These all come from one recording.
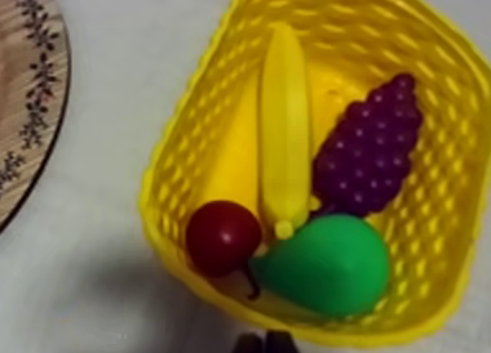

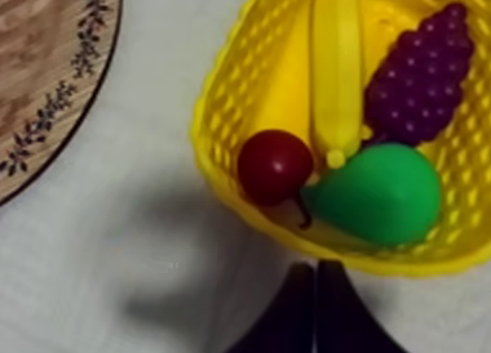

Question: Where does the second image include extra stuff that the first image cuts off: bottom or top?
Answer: Bottom.

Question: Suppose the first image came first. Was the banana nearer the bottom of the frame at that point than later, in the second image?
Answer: Yes.

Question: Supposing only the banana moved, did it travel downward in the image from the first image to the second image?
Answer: No.

